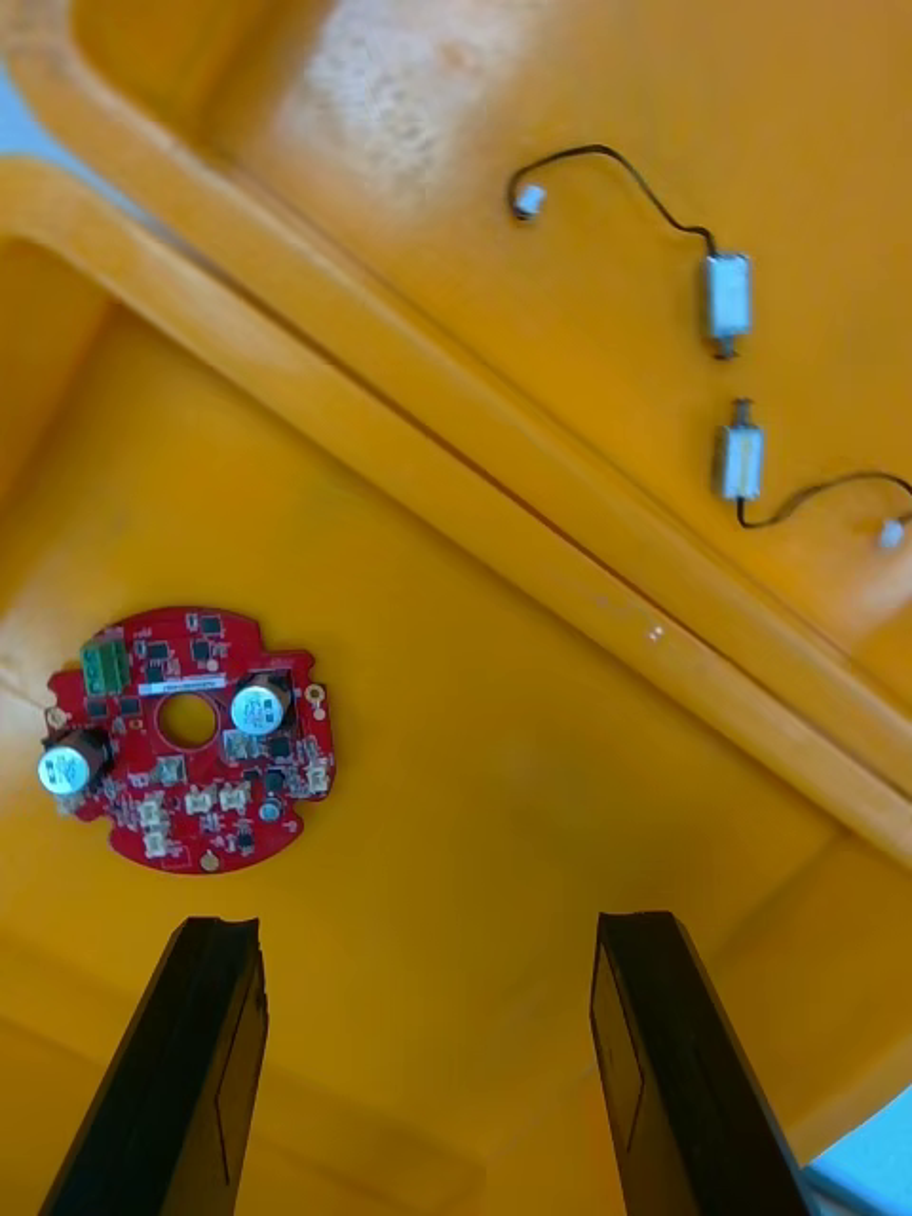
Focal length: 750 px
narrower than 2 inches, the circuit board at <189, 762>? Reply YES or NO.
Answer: NO.
